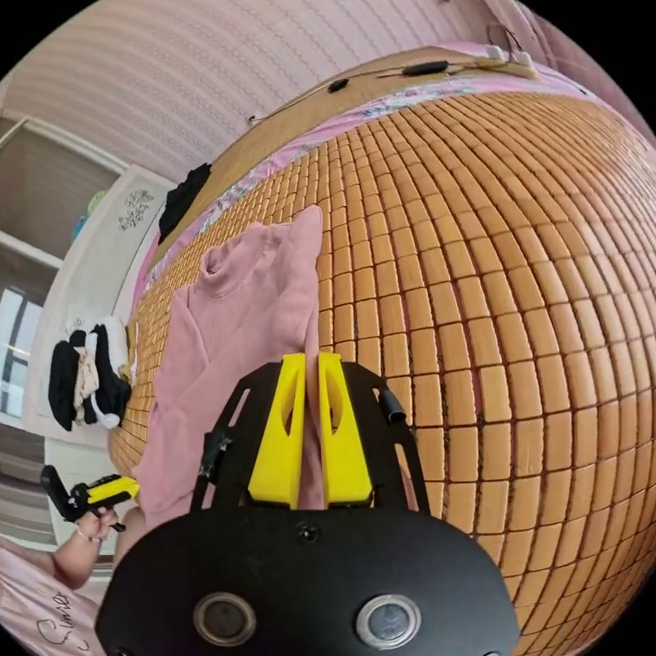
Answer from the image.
Question: The surface at x=126, y=368 closer than the surface at x=273, y=205?
Answer: Nope

Question: Between the surface at x=444, y=176 and the surface at x=467, y=477, which is nearer the lens?
Answer: The surface at x=467, y=477

Question: Depth estimate for the surface at x=431, y=281, please.
Answer: Around 0.21 m

